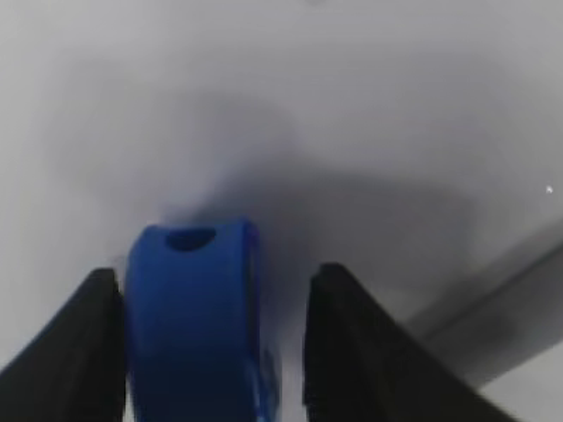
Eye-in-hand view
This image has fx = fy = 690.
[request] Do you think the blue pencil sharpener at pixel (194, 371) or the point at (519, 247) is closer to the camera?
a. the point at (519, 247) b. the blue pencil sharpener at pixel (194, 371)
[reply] b
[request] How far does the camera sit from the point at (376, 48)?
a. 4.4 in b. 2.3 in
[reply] a
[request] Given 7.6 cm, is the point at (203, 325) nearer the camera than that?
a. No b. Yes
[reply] a
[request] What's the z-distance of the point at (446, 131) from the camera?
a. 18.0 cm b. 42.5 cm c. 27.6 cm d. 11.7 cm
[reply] d
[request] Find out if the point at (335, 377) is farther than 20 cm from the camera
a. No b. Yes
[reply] a
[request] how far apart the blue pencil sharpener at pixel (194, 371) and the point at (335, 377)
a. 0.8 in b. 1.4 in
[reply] a
